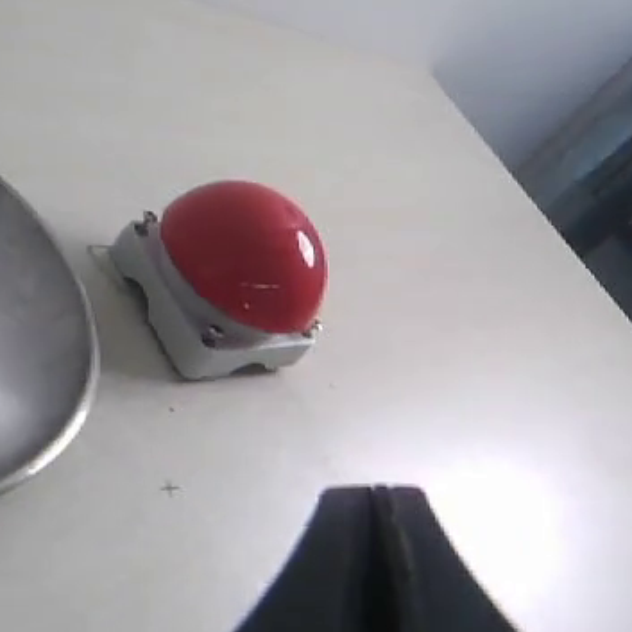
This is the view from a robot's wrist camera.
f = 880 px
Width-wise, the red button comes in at 8.6 cm.
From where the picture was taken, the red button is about 42.0 cm away.
